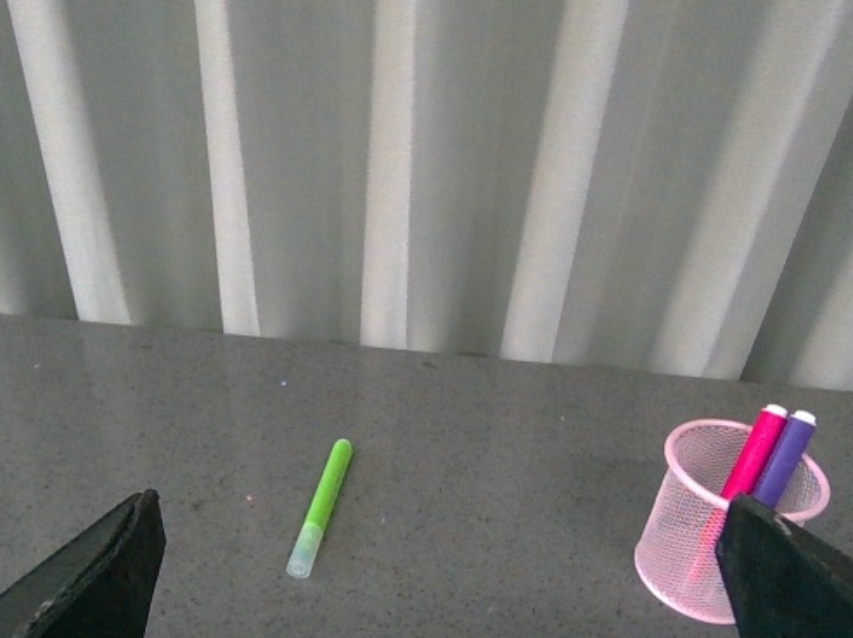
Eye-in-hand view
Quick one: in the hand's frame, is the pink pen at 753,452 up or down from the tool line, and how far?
You'd move 17.2 cm down.
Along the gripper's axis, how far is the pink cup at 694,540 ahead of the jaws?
Estimated 22.5 cm.
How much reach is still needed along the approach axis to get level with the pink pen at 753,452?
Something like 25.1 cm.
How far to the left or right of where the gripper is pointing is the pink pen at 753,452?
My estimate is 21.7 cm to the right.
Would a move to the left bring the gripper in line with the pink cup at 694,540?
no
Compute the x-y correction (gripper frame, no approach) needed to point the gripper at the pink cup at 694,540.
Shift 18.2 cm to the right and 21.7 cm down.
